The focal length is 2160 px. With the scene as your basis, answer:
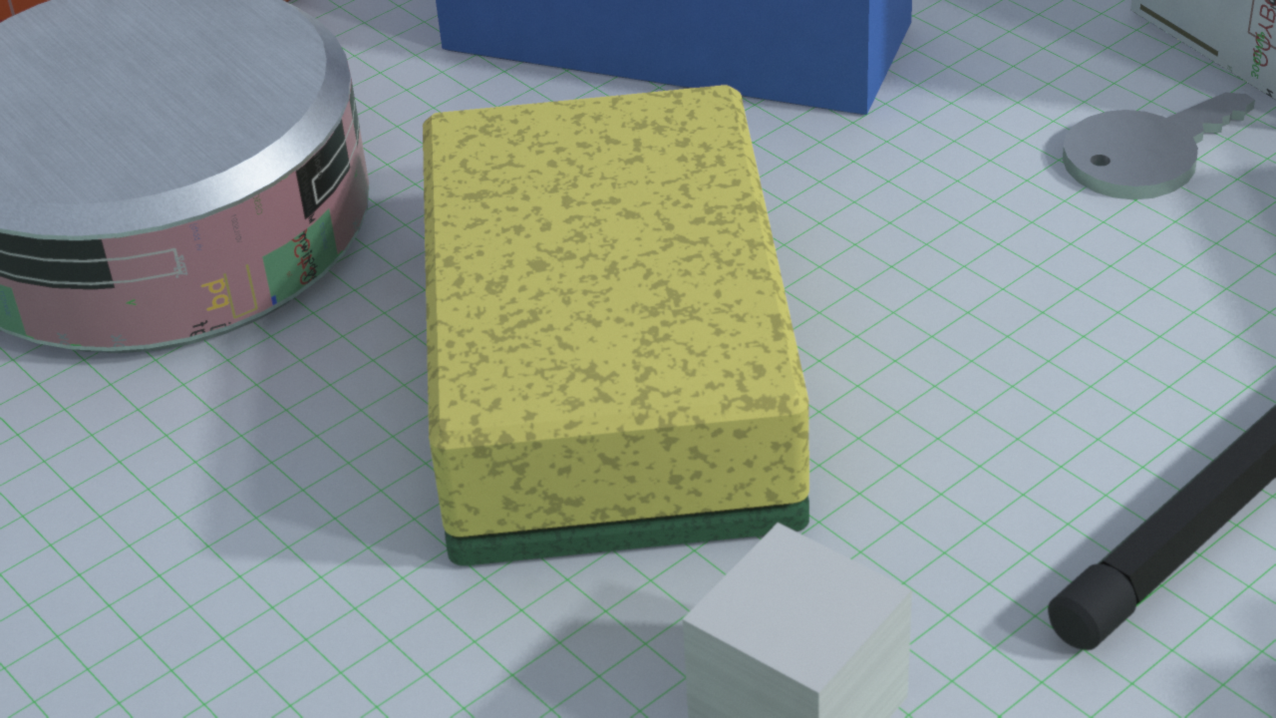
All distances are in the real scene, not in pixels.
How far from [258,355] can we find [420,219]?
0.048 metres

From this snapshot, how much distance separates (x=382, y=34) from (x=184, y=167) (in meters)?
0.106

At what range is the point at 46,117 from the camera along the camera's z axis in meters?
0.405

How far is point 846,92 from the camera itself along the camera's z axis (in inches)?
17.68

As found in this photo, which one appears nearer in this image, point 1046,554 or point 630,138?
point 1046,554

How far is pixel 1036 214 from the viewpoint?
1.389ft

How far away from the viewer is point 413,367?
0.399 m

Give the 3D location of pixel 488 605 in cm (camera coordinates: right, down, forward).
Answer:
(-2.4, 4.0, 35.3)

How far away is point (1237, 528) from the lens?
357mm

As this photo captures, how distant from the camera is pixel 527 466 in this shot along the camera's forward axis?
1.131ft

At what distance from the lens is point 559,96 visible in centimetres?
46.4

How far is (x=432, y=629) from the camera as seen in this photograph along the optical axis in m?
0.349

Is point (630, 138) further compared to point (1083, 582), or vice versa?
point (630, 138)

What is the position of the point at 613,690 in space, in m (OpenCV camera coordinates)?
(-0.004, 0.052, 0.337)

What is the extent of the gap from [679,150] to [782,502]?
76 mm

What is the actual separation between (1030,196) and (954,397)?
6.2cm

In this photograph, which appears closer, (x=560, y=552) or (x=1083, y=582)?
(x=1083, y=582)
